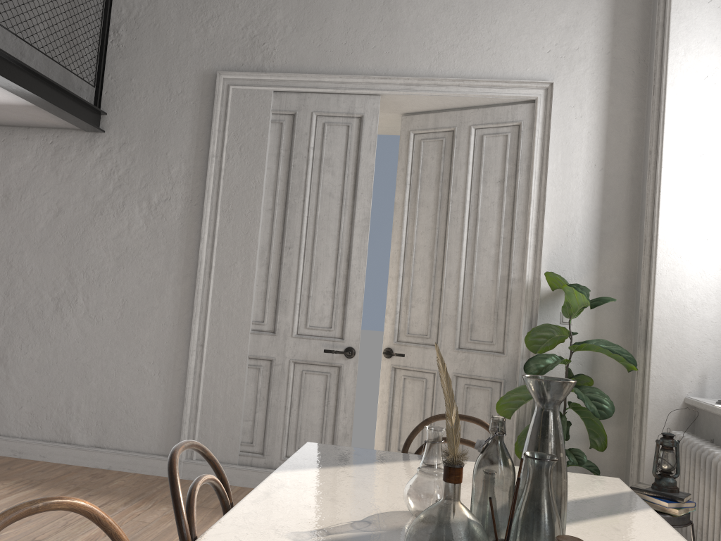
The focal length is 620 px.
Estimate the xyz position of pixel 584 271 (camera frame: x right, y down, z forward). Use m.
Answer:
(1.49, -0.03, 4.14)

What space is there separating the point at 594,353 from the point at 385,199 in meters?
41.4

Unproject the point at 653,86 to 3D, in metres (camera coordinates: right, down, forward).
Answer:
(1.84, -1.19, 3.91)

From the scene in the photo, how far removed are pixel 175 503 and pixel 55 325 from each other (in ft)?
12.4

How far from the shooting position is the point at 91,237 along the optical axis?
4.64 metres

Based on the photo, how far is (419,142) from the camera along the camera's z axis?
473cm

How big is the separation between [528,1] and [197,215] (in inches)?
109

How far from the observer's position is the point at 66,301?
4630 mm

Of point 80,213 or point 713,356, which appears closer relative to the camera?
point 713,356

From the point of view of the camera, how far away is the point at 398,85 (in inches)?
173

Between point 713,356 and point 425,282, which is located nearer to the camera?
point 713,356

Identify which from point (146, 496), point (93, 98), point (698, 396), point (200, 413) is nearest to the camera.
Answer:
point (698, 396)

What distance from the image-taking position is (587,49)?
4237mm

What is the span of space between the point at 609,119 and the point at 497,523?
3.61 meters

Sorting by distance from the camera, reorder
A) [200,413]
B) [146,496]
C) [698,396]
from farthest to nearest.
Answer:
[200,413], [146,496], [698,396]

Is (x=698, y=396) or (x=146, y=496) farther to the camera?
(x=146, y=496)

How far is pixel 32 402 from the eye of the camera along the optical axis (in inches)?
182

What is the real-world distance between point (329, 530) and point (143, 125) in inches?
156

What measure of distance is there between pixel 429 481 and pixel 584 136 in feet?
10.9

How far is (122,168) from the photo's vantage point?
464 centimetres

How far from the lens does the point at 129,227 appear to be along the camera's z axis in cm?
460

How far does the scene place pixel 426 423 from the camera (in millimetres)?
2360

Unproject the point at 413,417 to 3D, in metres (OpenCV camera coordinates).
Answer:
(0.39, 1.03, 4.54)
